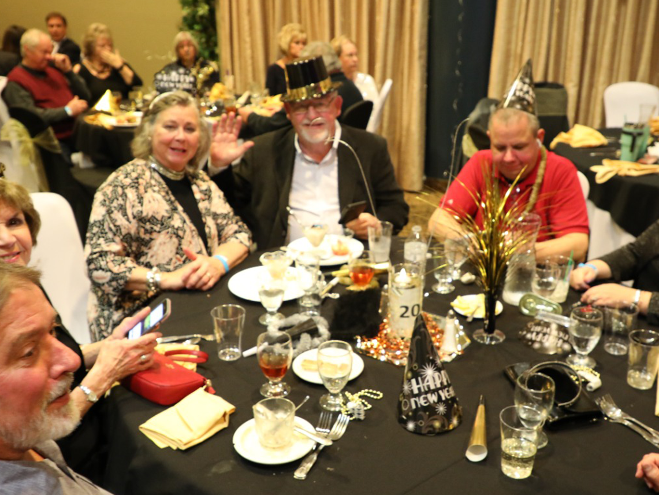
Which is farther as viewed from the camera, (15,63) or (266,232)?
(15,63)

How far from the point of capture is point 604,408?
1734 millimetres

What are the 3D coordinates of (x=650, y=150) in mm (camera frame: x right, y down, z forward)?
(2192, -660, 4507)

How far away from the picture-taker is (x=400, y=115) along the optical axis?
23.0 feet

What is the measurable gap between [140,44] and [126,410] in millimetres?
8366

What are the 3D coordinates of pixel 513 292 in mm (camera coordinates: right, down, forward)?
(653, 161, 2359)

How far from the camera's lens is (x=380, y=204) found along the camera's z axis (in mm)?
3594

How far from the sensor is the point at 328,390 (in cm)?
181

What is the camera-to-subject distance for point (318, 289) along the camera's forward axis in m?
2.36

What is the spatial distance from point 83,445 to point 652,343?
1656 mm

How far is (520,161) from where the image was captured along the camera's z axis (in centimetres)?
293

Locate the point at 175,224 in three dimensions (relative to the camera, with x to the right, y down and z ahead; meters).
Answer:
(-0.65, -0.10, 2.89)

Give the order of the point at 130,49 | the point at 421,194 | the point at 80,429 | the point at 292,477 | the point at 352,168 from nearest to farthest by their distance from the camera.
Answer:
1. the point at 292,477
2. the point at 80,429
3. the point at 352,168
4. the point at 421,194
5. the point at 130,49

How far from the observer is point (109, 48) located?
277 inches

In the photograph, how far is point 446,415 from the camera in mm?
1683

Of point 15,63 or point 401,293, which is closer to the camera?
point 401,293

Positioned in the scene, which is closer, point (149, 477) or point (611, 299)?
point (149, 477)

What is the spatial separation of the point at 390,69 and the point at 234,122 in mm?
3840

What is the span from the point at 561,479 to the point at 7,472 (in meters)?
1.14

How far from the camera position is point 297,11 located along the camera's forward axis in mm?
7628

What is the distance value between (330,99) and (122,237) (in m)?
1.21

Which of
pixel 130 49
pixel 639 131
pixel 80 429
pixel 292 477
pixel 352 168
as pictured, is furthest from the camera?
pixel 130 49

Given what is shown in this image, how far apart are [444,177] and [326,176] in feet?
12.4
